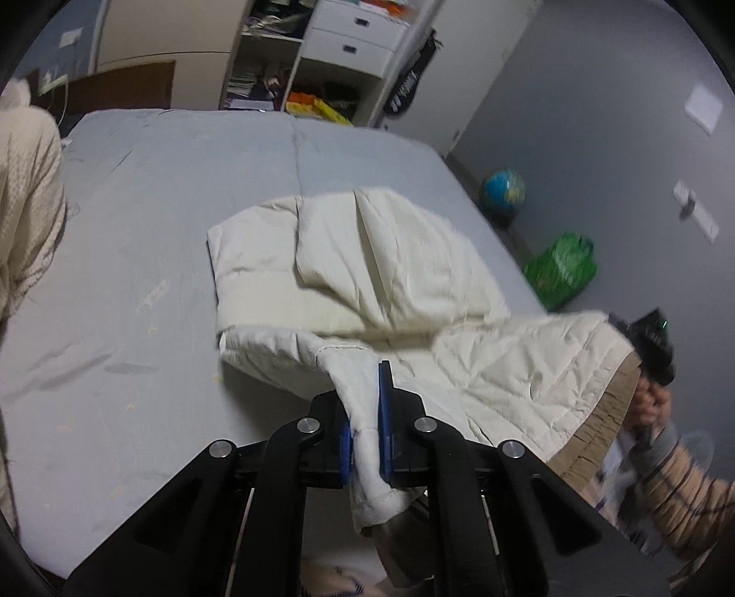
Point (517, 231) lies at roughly 1691 mm from the camera.
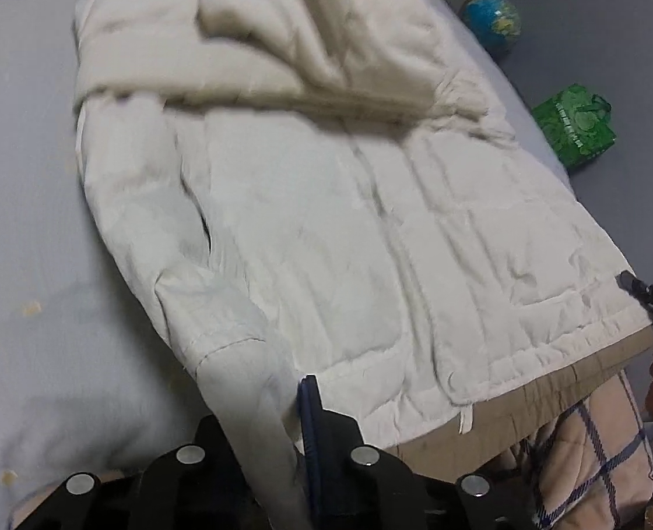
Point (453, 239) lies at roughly 299 mm from the camera.
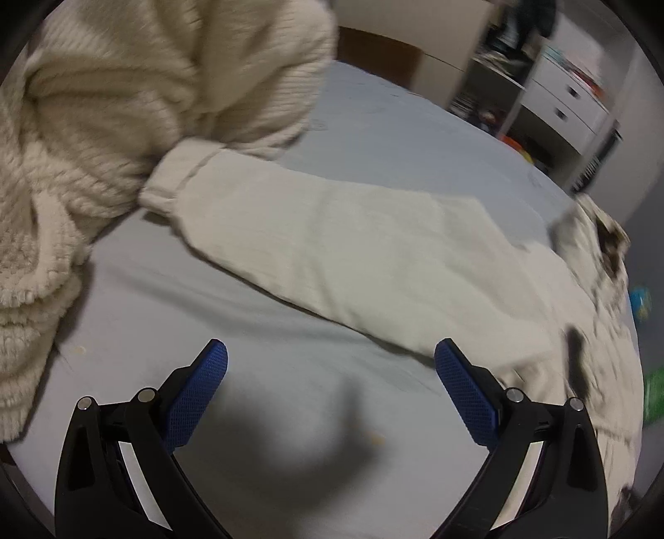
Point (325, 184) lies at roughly 283 mm from the camera.
